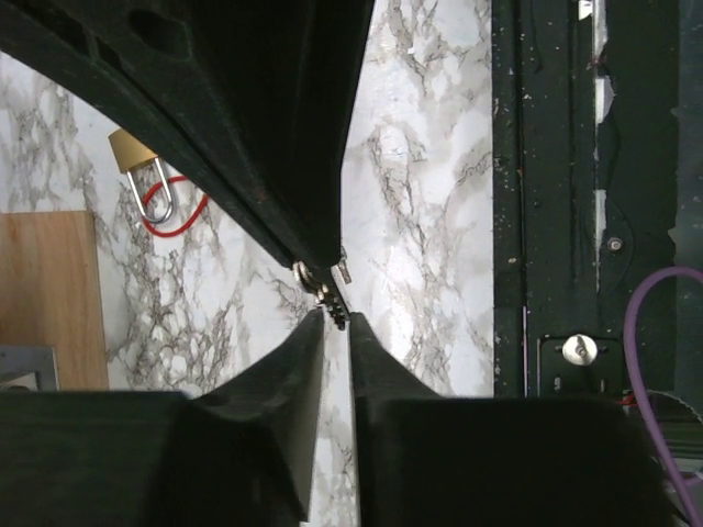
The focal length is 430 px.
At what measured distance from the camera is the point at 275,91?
98 millimetres

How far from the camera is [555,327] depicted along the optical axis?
0.405 metres

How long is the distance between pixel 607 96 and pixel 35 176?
0.643m

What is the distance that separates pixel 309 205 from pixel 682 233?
389mm

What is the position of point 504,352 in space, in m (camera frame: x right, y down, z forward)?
(0.148, 0.083, 0.422)

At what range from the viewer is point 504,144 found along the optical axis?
0.402m

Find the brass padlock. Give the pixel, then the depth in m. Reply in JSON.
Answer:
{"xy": [132, 150], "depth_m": 0.476}

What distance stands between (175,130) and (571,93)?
15.38 inches

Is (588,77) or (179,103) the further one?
(588,77)

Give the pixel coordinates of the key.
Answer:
[327, 294]

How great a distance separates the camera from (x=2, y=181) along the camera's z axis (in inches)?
21.59

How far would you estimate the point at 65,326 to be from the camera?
1.751 ft

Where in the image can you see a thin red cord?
(187,210)

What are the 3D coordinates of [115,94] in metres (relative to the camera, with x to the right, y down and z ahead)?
(-0.046, -0.034, 0.083)

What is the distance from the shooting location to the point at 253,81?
9.1 centimetres

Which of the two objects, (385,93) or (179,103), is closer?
(179,103)

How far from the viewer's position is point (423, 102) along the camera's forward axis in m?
0.410

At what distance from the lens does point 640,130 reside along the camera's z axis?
0.367 meters

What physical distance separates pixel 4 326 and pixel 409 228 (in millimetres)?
541

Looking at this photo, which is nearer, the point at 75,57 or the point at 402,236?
the point at 75,57
